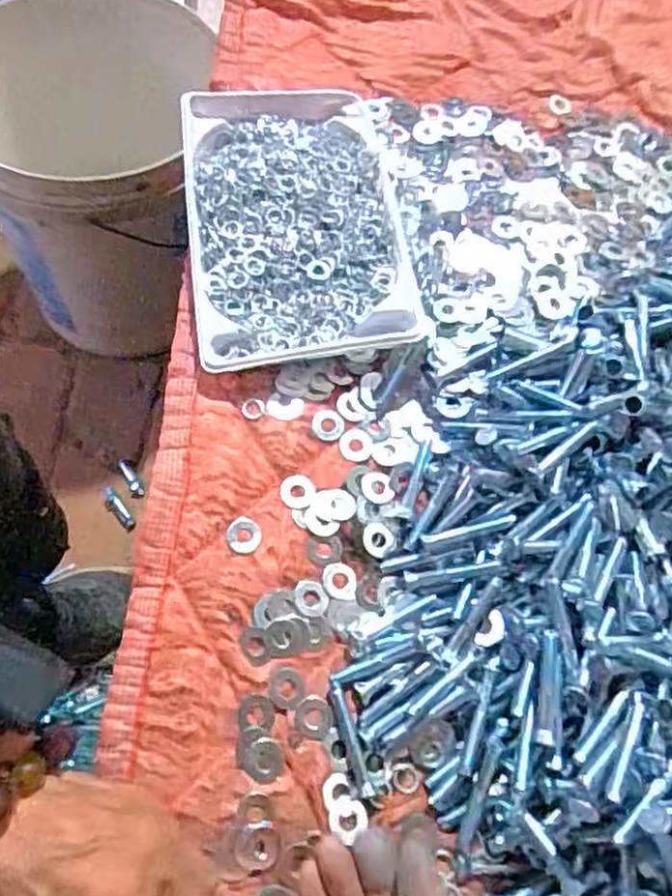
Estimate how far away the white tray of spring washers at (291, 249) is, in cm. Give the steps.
Endpoints: (304, 92), (304, 362)
True size: about 20.1 cm
Size in the image = 362 - 92 = 270 px
Focal length: about 690 px
Depth = focal length * true size / size in the image = 690 * 20.1 / 270 = 51.4 cm
